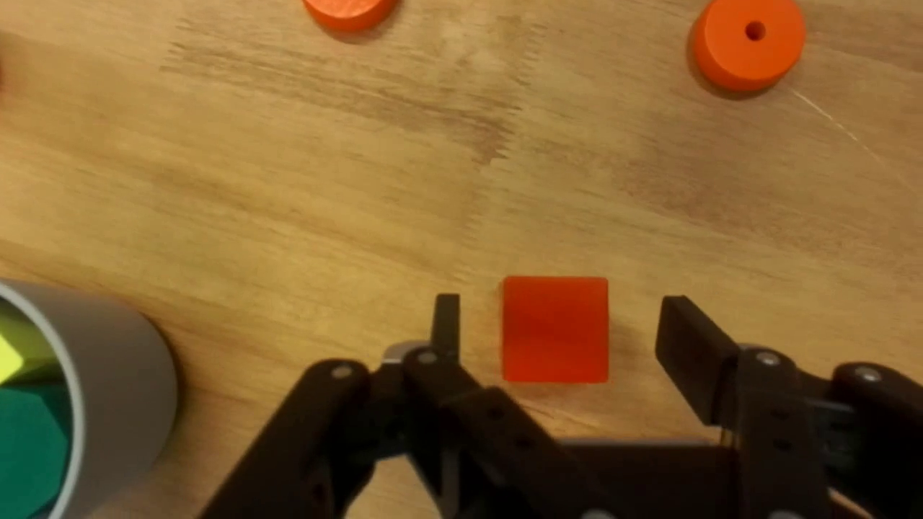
The green block at (28, 447) — depth in inches? Leave out the unit.
Answer:
6
What's the depth of the orange block at (556, 330) in this frame in inches? Leave out the unit.
Answer:
6
How far does the yellow block at (11, 361) lie from the point of view of this shot in inches? Leave out the unit.
Answer:
6
